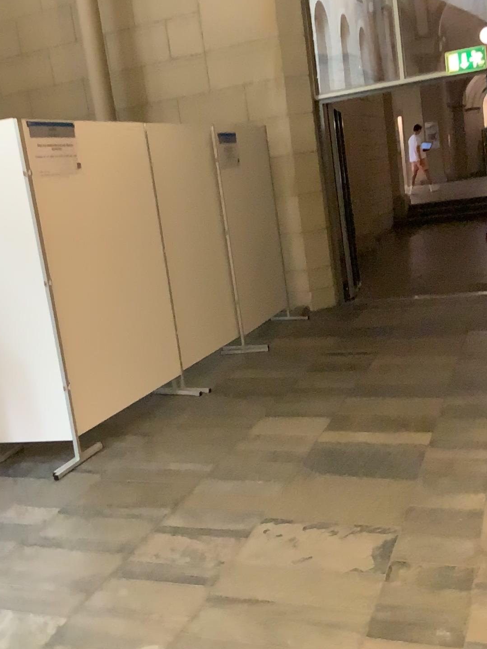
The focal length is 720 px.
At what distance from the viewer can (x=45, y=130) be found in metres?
4.01

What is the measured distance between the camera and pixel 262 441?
4.05 metres

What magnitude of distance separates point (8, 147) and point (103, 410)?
1639 mm

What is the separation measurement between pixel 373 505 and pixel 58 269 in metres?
2.15

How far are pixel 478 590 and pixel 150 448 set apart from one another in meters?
2.18

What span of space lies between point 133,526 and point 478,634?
158 cm

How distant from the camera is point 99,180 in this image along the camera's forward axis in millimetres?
4391

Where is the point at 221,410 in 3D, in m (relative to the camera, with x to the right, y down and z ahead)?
(-0.14, 0.55, 4.64)

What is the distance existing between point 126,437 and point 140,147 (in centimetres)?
191

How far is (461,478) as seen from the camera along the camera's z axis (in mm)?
3277

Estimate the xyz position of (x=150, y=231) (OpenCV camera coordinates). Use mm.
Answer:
(-634, -632, 4840)

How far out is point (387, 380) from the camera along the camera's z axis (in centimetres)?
474

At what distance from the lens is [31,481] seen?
3.92 m

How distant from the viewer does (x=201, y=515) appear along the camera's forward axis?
3255mm

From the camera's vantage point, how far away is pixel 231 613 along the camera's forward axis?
2.50 meters

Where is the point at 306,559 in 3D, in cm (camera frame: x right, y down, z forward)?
(24, 89, 278)

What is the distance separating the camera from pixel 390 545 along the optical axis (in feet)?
9.15
